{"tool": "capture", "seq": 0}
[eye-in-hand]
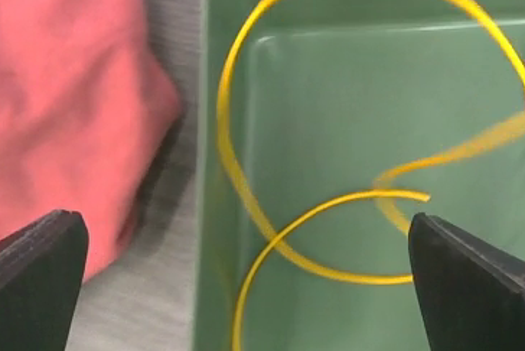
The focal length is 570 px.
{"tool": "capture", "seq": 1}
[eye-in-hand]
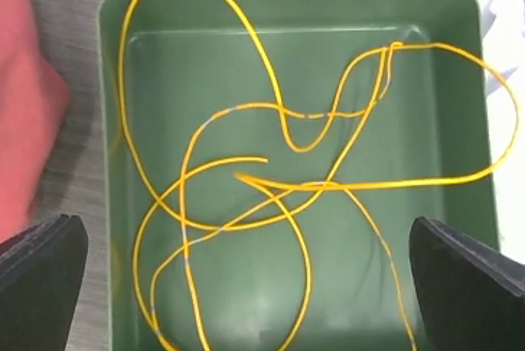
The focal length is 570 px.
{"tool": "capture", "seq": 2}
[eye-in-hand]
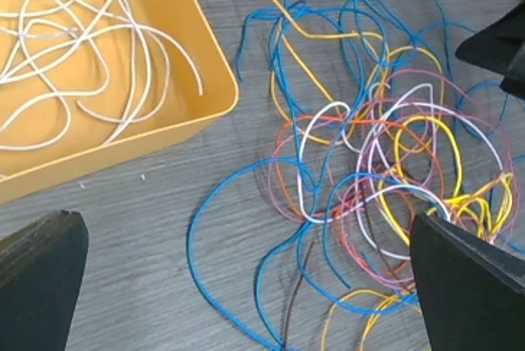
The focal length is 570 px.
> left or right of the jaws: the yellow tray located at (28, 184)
Left.
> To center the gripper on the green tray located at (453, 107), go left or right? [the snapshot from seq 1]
Right.
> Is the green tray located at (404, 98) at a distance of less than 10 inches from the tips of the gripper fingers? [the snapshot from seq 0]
Yes.
